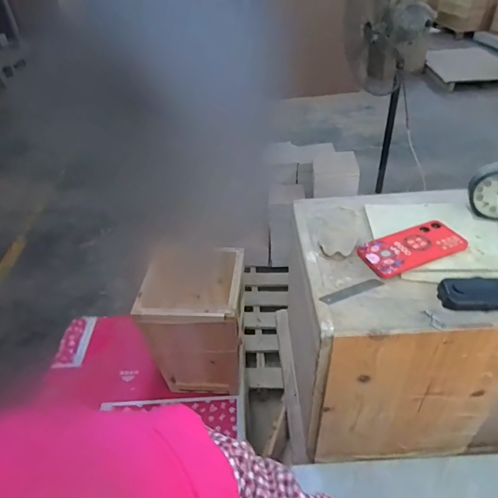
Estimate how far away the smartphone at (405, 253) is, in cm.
62.8
